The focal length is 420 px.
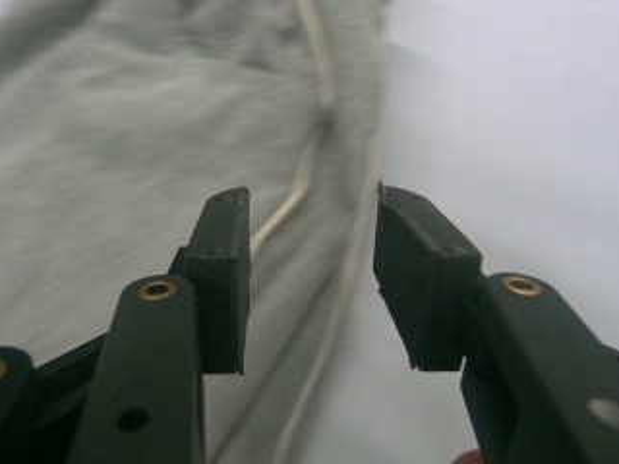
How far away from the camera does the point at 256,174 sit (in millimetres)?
177

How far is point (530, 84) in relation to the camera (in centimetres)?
19.7

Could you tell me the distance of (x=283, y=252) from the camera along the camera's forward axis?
15.8 cm

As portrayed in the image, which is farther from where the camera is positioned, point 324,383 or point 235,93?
point 235,93

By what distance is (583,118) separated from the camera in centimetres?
18.6

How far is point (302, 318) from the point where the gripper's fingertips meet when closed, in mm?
39

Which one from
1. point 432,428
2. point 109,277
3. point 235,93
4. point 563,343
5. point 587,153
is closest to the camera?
point 563,343

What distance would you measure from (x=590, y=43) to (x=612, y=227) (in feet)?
0.346

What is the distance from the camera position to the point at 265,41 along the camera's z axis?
0.211m

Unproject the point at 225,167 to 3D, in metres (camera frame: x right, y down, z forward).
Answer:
(-0.037, -0.028, 0.179)

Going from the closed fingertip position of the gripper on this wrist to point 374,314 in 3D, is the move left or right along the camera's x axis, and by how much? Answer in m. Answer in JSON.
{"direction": "right", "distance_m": 0.020}

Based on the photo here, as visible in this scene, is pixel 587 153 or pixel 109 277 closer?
pixel 109 277

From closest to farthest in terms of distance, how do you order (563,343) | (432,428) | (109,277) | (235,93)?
(563,343), (432,428), (109,277), (235,93)

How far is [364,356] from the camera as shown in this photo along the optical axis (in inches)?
5.43

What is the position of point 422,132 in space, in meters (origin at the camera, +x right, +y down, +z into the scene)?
(0.049, -0.043, 0.185)

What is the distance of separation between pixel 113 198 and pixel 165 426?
0.146 meters

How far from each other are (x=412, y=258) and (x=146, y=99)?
0.550ft

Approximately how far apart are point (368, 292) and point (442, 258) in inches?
2.92

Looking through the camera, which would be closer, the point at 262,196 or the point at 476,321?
the point at 476,321

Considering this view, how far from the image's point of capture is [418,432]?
126 millimetres

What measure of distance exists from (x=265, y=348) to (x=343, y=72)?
0.442ft

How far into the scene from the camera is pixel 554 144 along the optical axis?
17.9 cm

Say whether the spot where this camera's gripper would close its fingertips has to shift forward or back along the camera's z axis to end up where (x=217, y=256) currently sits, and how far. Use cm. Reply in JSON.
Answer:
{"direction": "back", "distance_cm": 3.5}

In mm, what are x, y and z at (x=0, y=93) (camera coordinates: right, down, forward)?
(-162, -73, 209)

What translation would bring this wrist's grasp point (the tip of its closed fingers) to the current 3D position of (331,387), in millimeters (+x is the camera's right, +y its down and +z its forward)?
(5, 41, 21)

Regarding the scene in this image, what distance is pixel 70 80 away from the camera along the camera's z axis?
0.212 metres

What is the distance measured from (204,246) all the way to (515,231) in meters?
0.125
